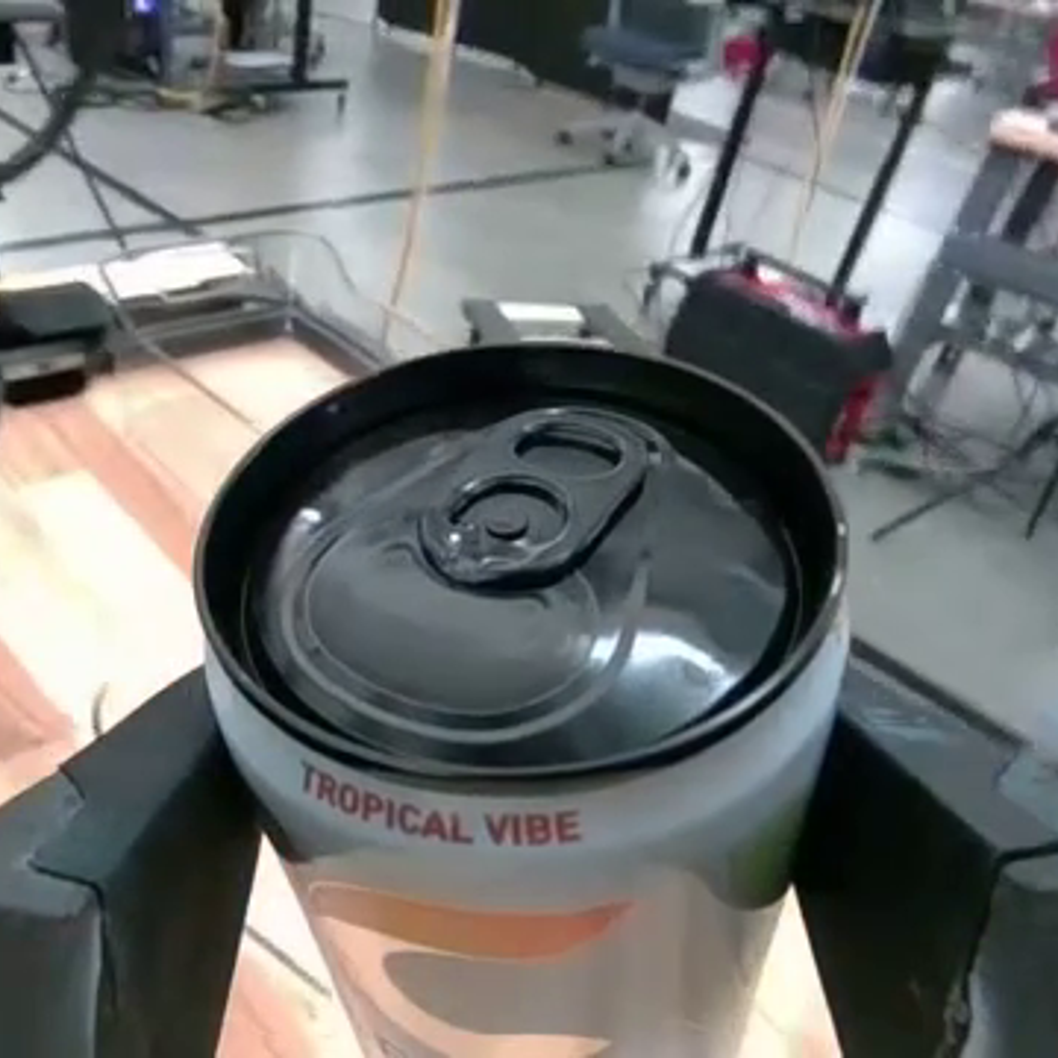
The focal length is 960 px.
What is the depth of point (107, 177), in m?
3.48
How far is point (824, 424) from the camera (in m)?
2.24
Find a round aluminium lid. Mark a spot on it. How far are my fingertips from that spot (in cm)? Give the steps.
Where the fingertips would meet: pixel (485, 699), depth: about 10.9 cm
Round aluminium lid: pixel (518, 586), depth: about 8.0 cm
Forward = object depth - fingertip depth = 8.0 - 10.9 = -2.9 cm
Right of the fingertips: about 0.0 cm
Down from the fingertips: about -1.4 cm
Total distance = sqrt(forward^2 + right^2 + down^2) = sqrt((-2.9)^2 + 0.0^2 + (-1.4)^2) = 3.2 cm
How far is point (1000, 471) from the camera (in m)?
2.42
